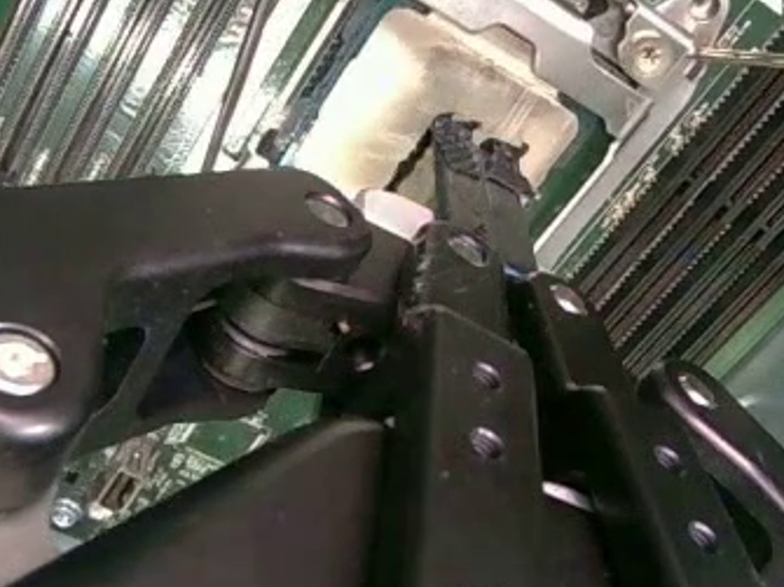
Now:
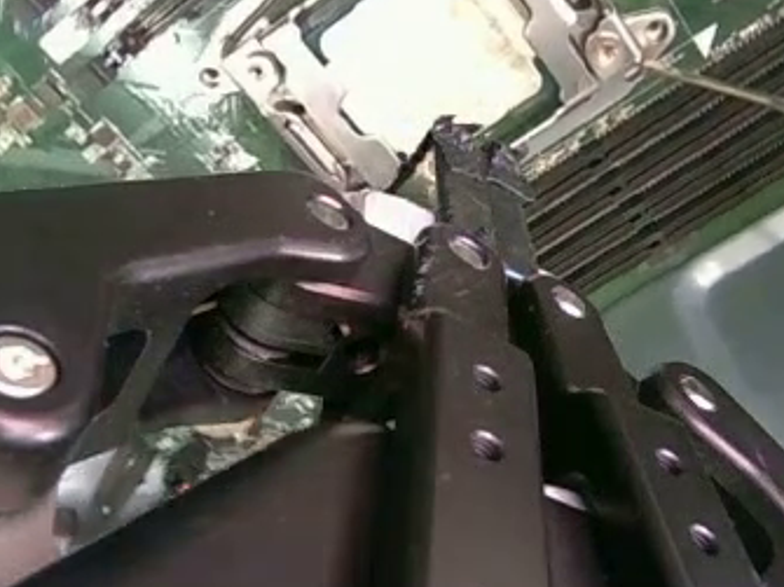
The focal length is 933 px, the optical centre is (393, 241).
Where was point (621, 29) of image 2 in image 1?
[656, 21]
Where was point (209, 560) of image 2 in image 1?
on the gripper
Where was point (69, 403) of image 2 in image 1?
on the gripper
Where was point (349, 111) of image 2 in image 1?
hidden
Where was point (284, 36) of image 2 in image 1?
hidden
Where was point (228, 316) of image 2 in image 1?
on the gripper
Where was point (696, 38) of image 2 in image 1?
out of view
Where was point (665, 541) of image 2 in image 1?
on the gripper
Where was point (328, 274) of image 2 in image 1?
on the gripper
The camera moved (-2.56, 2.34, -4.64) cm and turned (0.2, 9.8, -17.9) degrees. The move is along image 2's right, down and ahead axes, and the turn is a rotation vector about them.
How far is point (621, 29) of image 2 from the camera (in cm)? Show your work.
Match in image 1: (656, 21)
Lens distortion: small
Without the rotation = (656, 21) rotated by (-0.2, -9.8, 17.9) degrees = (544, 96)
Parallax in x = 544 - 621 = -77 px
Pixels from centre = 544 - 393 = 151 px
Depth = (focal length · move right - pixels from centre · move ahead) / parallax = (933 · (-2.56) - 151 · (-4.64)) / (-77) = (-2388.48 - (-700.64)) / (-77) = -1687.84 / (-77) = 21.9 cm
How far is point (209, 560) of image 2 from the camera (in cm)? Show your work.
Match in image 1: it moves with the camera, so can't triangulate
Estimated depth ≈ 6.6 cm
